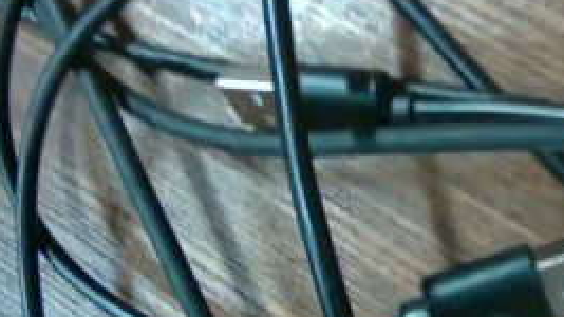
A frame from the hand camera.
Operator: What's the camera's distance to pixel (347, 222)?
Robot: 0.119 m
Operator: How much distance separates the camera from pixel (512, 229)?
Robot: 0.107 m
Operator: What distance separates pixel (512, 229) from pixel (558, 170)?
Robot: 0.012 m
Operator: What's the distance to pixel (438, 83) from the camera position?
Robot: 0.110 m
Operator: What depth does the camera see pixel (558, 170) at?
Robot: 0.103 m
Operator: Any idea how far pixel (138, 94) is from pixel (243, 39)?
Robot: 0.023 m
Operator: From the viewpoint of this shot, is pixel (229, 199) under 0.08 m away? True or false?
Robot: false
